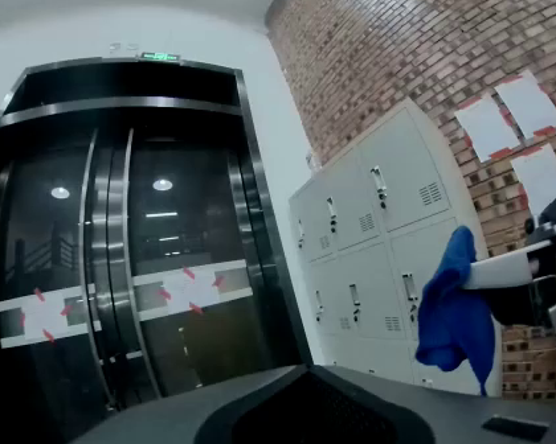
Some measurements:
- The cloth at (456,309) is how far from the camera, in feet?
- About 0.4 ft.
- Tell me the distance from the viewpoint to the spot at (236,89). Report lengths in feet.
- About 5.4 ft.
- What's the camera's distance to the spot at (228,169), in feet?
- About 5.0 ft.
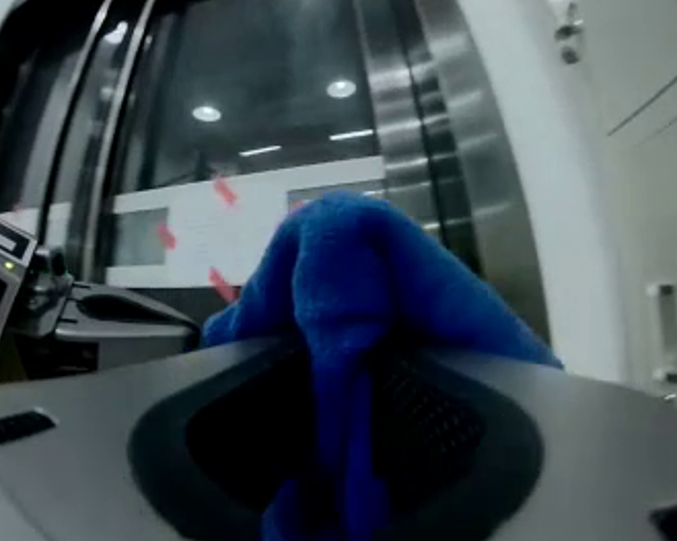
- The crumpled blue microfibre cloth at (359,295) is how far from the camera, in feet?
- About 0.3 ft.
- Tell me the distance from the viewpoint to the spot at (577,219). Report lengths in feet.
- About 1.2 ft.
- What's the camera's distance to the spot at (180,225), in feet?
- About 2.3 ft.
